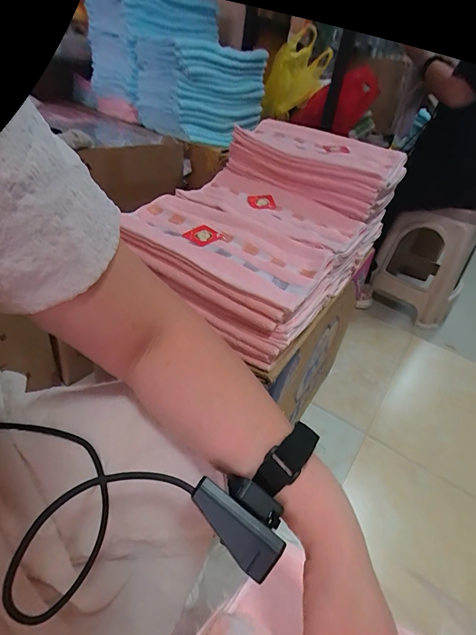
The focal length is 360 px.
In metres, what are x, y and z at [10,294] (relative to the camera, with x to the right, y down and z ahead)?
(-0.135, -0.013, 0.212)

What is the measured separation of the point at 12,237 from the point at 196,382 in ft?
0.50

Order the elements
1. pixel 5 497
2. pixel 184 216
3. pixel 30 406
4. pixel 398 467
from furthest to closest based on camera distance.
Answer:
pixel 398 467
pixel 184 216
pixel 30 406
pixel 5 497

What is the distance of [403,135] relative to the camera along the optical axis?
161.4cm

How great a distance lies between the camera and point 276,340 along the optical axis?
460 mm

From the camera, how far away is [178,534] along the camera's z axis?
321 millimetres

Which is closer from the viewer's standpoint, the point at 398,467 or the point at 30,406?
the point at 30,406

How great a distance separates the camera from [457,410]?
1.11 m

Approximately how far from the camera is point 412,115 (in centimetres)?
147.1

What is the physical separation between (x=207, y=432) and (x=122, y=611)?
11.11 inches

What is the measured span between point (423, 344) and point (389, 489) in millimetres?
713

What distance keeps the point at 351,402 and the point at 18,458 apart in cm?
94.3

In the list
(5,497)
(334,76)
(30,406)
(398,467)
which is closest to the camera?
(5,497)

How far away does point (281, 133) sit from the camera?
782 millimetres

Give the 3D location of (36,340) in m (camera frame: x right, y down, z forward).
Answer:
(-0.468, 0.053, 0.829)

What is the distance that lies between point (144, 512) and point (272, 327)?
24.8 centimetres

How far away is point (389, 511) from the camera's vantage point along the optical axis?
82.2 cm

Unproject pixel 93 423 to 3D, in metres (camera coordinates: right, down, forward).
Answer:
(-0.127, 0.093, 0.314)

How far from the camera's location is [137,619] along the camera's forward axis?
0.39m

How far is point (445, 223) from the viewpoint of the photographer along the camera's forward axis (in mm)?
1314

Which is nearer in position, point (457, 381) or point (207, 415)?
point (207, 415)

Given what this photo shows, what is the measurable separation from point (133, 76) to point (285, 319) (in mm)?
875

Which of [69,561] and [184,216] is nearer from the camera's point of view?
[69,561]
